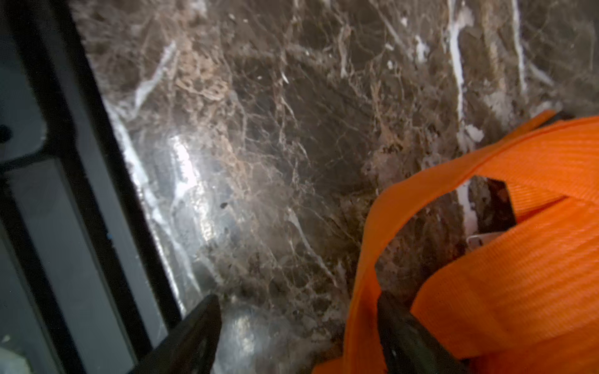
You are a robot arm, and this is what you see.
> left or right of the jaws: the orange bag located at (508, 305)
right
